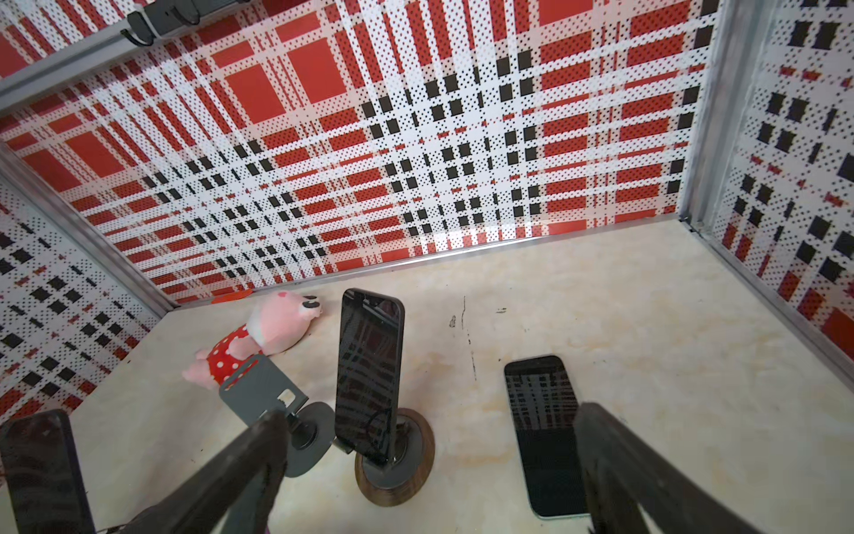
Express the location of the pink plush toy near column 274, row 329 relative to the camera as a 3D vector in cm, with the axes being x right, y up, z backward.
(-24.7, -10.0, -46.7)
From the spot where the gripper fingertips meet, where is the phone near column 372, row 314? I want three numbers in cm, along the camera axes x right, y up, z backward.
(-5.4, 0.4, -18.2)
